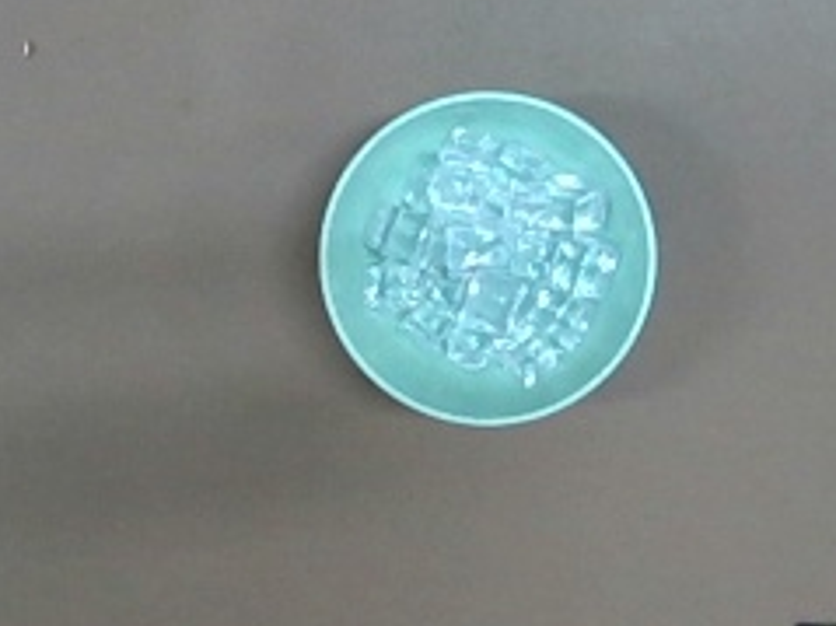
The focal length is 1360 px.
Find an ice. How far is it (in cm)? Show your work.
Position in the image: (484, 246)
Endpoints: (395, 199), (596, 313)
Size in pixels = sqrt((596 - 395)**2 + (313 - 199)**2) = 231 px
Real size ~ 9.6 cm
Distance = focal length * real size / size in pixels = 1360 * 9.6 / 231 = 56.5 cm
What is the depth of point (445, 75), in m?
0.587
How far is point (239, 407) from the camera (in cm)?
59.7
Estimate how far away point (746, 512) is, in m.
0.600
